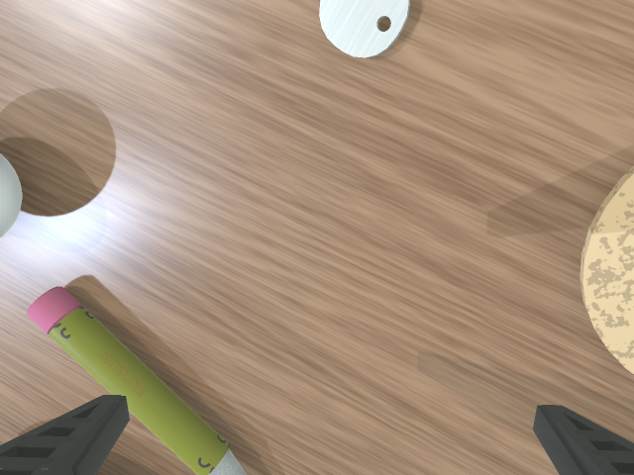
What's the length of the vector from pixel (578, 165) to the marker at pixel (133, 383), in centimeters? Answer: 18.6
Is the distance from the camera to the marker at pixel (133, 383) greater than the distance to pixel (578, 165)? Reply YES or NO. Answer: YES
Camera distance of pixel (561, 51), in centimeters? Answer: 11.6
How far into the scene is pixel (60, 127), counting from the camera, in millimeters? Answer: 174
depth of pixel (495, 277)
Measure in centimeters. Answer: 14.3
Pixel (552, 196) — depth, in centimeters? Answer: 12.9
